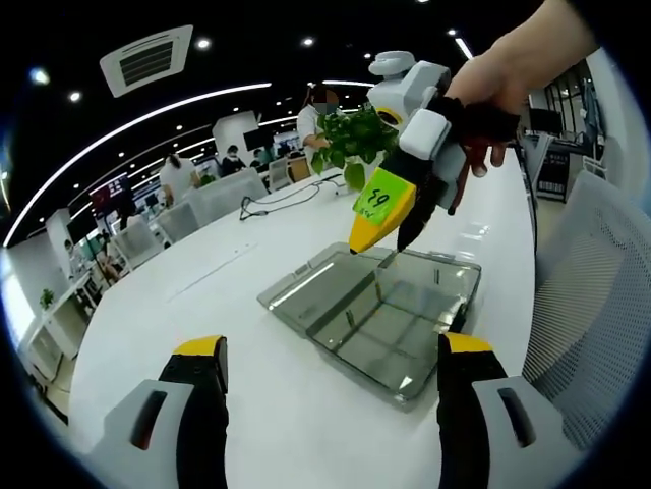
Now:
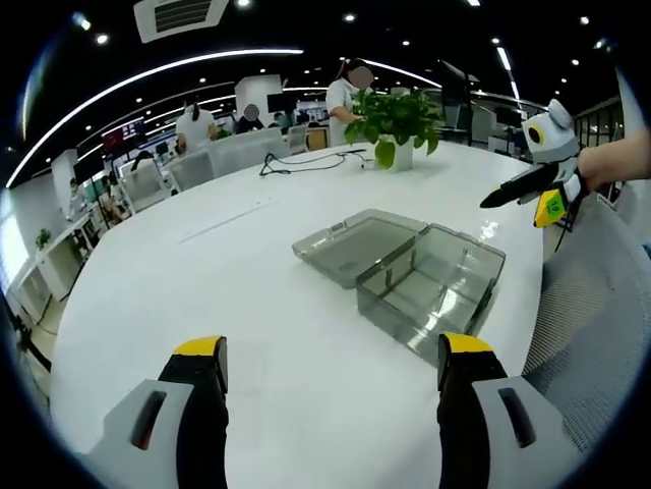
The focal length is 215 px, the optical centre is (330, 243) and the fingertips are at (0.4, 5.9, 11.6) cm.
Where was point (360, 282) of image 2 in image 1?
[314, 332]
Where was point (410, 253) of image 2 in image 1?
[373, 286]
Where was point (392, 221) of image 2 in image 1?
[358, 252]
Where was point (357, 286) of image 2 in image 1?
[310, 337]
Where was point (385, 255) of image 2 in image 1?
[345, 295]
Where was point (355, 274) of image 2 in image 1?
[313, 322]
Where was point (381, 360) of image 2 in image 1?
[347, 408]
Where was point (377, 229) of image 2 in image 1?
[342, 265]
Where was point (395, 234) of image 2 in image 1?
[360, 267]
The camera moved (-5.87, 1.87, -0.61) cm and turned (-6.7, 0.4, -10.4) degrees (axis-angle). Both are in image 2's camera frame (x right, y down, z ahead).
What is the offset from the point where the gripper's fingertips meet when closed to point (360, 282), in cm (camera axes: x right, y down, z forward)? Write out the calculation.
Match in image 1: (314, 332)
Lens distortion: small
Without the rotation = (314, 332) rotated by (6.7, -0.4, 10.4) degrees = (300, 300)
Parallax in x = 300 - 360 = -60 px
Pixels from centre = 300 - 330 = -30 px
Depth = (focal length × move right - pixels from centre × move ahead) / parallax = (215 × (-5.87) - (-30) × (-0.61)) / (-60) = (-1262.05 - 18.3) / (-60) = -1280.35 / (-60) = 21.3 cm
Right of the camera = (x - centre x) × depth / focal length = (360 - 330) × 21.3 / 215 = 3.0 cm
Down from the camera = (y - centre y) × depth / focal length = (282 - 243) × 21.3 / 215 = 3.9 cm
Offset = (right, down, depth) - fingertips = (3.0, 3.9, 21.3) - (0.4, 5.9, 11.6) = (2.6, -2.0, 9.7) cm
Would closing now pinch that exact spot? no
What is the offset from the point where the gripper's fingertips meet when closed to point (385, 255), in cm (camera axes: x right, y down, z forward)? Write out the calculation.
Match in image 1: (345, 295)
Lens distortion: small
Without the rotation = (345, 295) rotated by (6.7, -0.4, 10.4) degrees = (336, 271)
Parallax in x = 336 - 385 = -49 px
Pixels from centre = 336 - 330 = 6 px
Depth = (focal length × move right - pixels from centre × move ahead) / parallax = (215 × (-5.87) - 6 × (-0.61)) / (-49) = (-1262.05 - (-3.66)) / (-49) = -1258.39 / (-49) = 25.7 cm
Right of the camera = (x - centre x) × depth / focal length = (385 - 330) × 25.7 / 215 = 6.6 cm
Down from the camera = (y - centre y) × depth / focal length = (255 - 243) × 25.7 / 215 = 1.4 cm
Offset = (right, down, depth) - fingertips = (6.6, 1.4, 25.7) - (0.4, 5.9, 11.6) = (6.2, -4.5, 14.1) cm
Would closing now pinch that exact spot? no
